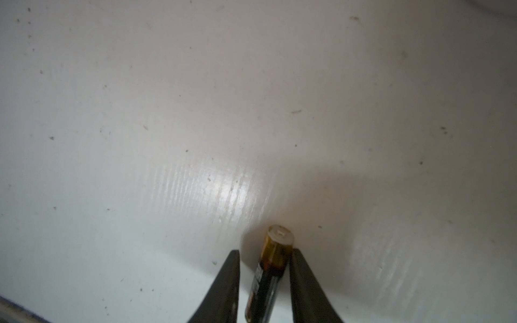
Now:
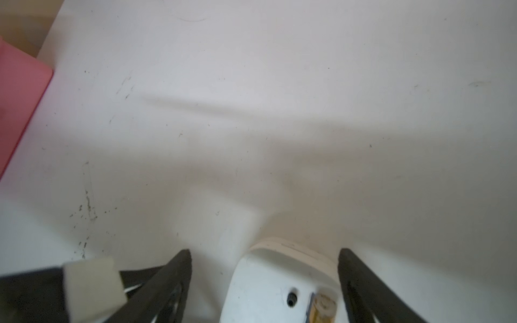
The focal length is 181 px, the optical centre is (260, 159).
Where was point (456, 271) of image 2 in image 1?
out of view
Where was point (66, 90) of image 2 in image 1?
out of view
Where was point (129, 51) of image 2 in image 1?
out of view
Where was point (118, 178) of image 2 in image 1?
out of view
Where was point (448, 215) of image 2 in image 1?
out of view
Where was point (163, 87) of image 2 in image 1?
out of view
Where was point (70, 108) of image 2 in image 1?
out of view
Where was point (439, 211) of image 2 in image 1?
out of view
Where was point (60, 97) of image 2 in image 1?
out of view
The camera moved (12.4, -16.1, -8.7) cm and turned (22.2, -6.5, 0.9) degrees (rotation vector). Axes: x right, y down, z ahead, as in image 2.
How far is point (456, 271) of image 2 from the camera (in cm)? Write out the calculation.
In image 1: out of view, so can't triangulate
Estimated depth ≈ 13.3 cm
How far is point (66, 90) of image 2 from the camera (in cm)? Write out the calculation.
In image 1: out of view, so can't triangulate
Estimated depth ≈ 31.9 cm
